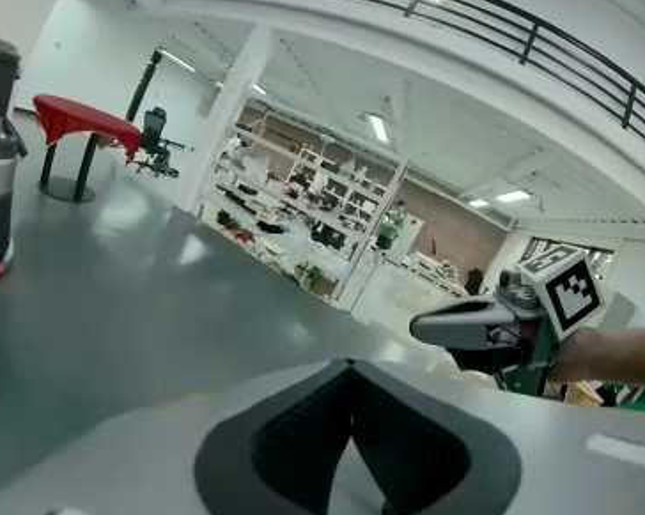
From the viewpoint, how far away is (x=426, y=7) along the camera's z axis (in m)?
1.973

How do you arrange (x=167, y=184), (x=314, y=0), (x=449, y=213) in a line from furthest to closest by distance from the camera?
(x=449, y=213) > (x=167, y=184) > (x=314, y=0)

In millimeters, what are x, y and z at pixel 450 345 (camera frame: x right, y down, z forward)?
(127, 92, 246)

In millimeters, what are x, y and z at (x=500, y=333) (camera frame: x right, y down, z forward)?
(173, 79, 226)

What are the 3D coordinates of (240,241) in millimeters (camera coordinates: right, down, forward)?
(-1017, -189, 3254)

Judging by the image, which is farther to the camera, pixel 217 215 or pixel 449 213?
pixel 449 213

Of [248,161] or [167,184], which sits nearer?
[248,161]

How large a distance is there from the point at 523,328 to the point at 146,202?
3.529m

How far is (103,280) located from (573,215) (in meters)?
6.252

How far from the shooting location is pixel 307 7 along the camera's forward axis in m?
2.107

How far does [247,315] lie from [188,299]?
1.363 feet

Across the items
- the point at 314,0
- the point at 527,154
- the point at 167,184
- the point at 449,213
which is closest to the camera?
the point at 314,0

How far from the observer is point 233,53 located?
4.559 metres

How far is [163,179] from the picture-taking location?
4654 millimetres

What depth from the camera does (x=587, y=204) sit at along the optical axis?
9.360 ft

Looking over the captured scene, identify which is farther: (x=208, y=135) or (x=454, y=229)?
(x=454, y=229)

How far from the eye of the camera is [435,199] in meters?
6.108

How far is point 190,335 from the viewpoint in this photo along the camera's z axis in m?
1.453

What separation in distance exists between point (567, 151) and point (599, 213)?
2.350 metres

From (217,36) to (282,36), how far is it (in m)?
2.616

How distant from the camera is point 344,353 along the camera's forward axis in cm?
198.4

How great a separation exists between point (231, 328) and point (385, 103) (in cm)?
394.4

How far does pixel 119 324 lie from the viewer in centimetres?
122.9
